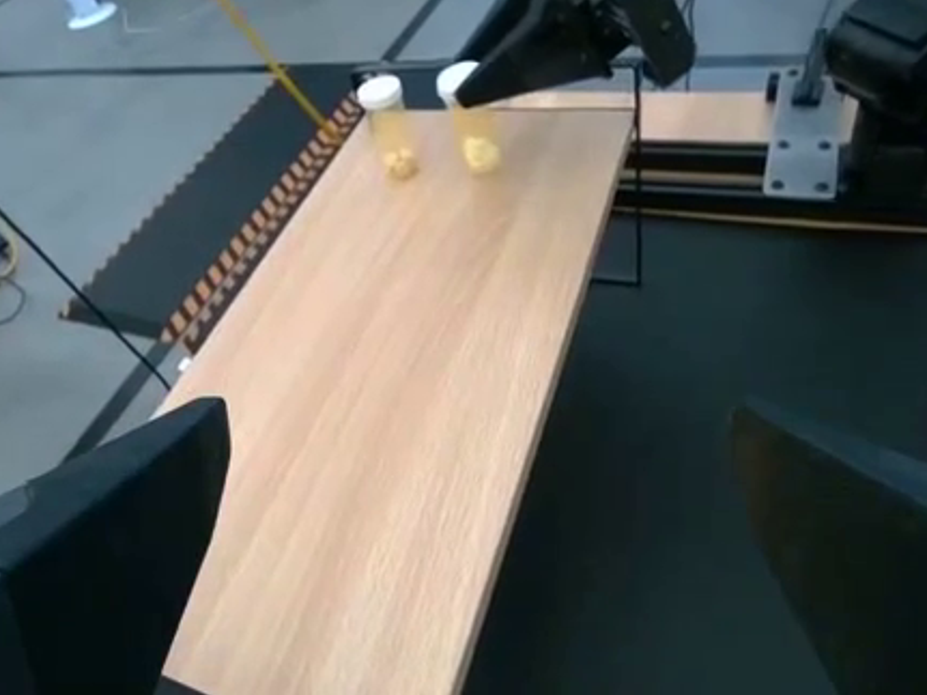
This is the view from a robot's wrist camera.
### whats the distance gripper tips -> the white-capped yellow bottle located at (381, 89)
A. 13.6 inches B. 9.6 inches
A

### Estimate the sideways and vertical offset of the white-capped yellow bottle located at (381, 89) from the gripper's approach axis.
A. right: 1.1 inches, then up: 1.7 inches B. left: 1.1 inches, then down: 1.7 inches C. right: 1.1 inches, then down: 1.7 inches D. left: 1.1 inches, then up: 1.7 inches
D

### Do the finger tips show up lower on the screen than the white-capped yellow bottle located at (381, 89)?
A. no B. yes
B

